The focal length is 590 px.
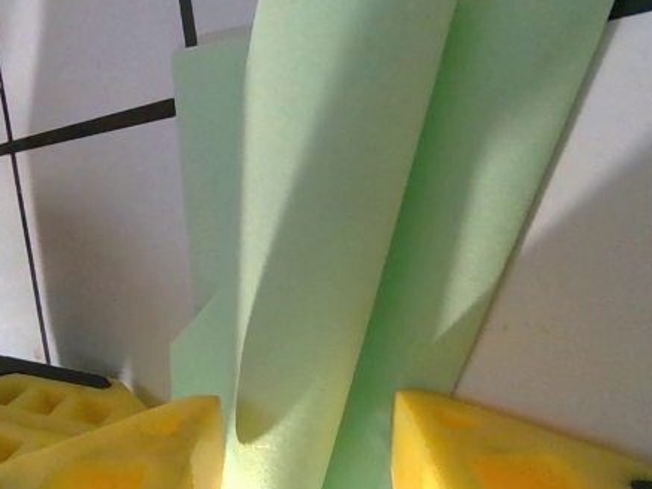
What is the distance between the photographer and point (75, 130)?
151 millimetres

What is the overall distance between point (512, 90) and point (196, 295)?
82 mm

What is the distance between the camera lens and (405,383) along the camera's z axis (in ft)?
0.30

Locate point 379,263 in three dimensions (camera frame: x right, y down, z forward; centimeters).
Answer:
(0.8, 0.3, 8.7)

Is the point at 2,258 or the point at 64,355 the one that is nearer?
the point at 64,355

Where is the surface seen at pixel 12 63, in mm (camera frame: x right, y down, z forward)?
(-95, -55, 169)

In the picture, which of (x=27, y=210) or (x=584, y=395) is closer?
(x=584, y=395)

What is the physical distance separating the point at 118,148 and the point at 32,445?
0.07 m

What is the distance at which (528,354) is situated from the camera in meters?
0.08

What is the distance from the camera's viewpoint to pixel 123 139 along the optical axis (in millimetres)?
136

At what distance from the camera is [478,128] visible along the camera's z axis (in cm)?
7.7

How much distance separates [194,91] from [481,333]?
71 mm

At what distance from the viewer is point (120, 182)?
0.461ft

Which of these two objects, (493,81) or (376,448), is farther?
(376,448)

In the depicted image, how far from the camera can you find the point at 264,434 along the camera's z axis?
0.10 m

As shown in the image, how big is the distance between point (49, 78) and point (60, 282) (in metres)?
0.06

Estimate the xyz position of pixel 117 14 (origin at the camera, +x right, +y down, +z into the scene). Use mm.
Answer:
(-47, -52, 128)

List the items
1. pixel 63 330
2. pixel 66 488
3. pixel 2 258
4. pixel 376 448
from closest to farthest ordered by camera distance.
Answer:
pixel 66 488 → pixel 376 448 → pixel 63 330 → pixel 2 258

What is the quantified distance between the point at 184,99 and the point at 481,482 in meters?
0.09

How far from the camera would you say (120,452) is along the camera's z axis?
7.3cm

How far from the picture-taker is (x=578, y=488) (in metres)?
0.07

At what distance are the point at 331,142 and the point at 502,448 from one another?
0.05 meters

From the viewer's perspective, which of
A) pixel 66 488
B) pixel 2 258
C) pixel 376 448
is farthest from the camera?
pixel 2 258
